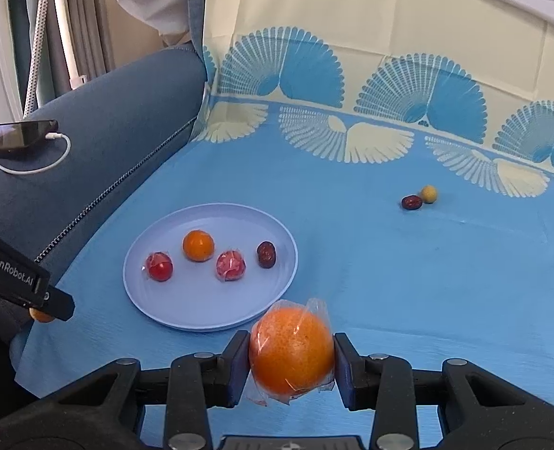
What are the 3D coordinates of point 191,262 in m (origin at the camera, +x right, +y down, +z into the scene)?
(-0.103, 0.044, 0.413)

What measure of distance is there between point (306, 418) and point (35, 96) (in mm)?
906

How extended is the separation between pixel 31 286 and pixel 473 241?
1.638 feet

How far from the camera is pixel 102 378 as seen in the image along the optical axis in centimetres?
7.8

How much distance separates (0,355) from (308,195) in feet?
1.554

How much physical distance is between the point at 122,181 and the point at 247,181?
20.0cm

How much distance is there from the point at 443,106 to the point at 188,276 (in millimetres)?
588

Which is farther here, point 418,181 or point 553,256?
point 418,181

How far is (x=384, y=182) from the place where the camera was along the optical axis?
0.561m

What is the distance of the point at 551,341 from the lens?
0.303 metres

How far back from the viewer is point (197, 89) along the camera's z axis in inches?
27.40

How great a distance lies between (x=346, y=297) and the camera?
37.6 cm

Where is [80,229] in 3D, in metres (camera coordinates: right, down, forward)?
(-0.265, 0.000, 0.425)

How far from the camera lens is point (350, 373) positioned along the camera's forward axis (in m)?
0.096

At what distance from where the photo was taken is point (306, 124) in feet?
2.306

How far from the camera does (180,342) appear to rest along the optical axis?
1.080 ft

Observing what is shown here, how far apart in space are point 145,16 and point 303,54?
407 millimetres

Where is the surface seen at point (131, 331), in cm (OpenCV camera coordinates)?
(-15.4, 10.8, 33.6)

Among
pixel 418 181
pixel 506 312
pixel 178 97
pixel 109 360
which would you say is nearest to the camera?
pixel 109 360

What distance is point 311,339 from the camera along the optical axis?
11.9cm

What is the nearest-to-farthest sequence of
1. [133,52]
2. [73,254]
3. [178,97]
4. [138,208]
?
[73,254], [138,208], [178,97], [133,52]

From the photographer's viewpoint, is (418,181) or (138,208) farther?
(418,181)

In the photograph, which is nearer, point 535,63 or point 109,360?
point 109,360
